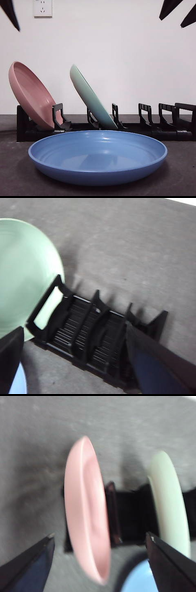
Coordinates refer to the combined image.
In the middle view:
The side of the gripper that the rack at column 96, row 334 is on is the right.
Relative to the end effector, the green plate at column 2, row 278 falls on the left.
Relative to where the jaws point in the wrist view, the rack at column 96, row 334 is 14.2 cm down.
The axial distance from the jaws to the rack at column 96, row 334 is 20.0 cm.
The gripper's remaining advance to be level with the green plate at column 2, row 278 is 22.3 cm.
